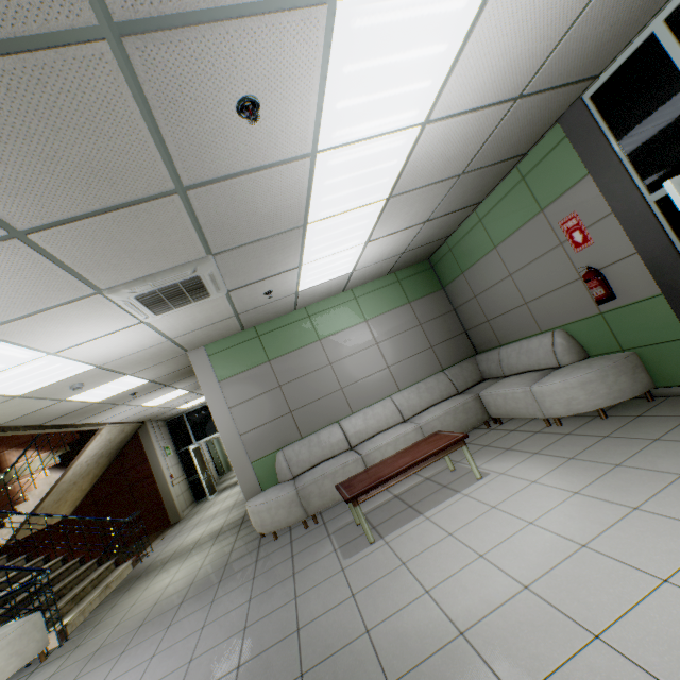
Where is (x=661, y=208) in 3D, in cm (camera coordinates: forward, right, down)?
(329, 311, -127)

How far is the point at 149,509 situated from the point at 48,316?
9.79m

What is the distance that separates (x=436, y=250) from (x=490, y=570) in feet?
18.3

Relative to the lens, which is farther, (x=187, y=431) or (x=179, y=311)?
(x=187, y=431)

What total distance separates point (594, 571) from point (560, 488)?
1094mm

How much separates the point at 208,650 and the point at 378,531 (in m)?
1.88

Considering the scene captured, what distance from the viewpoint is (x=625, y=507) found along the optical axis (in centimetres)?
243

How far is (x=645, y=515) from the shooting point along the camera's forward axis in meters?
2.27

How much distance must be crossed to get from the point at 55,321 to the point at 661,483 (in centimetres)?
523

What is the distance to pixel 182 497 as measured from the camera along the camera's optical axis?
450 inches

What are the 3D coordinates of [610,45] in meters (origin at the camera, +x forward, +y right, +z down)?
(2.89, 2.30, -2.51)

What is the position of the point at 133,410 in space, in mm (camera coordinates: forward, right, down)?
(8609, -5233, 1789)

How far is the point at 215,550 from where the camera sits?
583 centimetres

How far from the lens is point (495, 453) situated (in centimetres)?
448

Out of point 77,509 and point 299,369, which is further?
point 77,509

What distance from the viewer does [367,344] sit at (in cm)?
652

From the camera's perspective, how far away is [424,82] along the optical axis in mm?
2369

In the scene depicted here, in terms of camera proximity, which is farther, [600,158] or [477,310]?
[477,310]

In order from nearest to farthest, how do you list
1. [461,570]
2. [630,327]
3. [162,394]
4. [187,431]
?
[461,570] → [630,327] → [162,394] → [187,431]

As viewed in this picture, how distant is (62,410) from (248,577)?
4477 millimetres

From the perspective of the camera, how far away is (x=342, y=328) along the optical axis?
21.3ft

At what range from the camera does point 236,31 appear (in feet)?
5.14

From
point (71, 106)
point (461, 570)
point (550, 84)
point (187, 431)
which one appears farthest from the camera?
point (187, 431)
